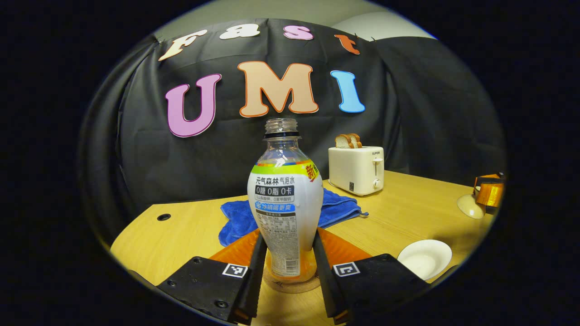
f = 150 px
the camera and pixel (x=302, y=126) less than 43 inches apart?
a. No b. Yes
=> b. Yes
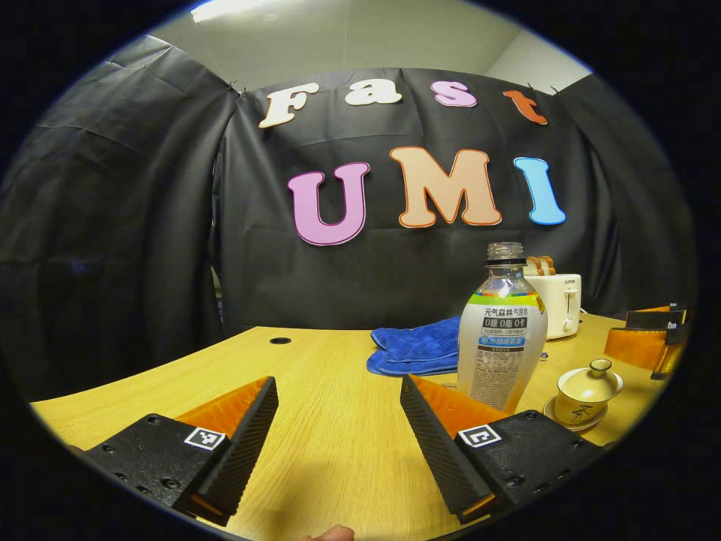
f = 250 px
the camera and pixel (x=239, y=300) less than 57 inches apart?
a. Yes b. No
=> a. Yes
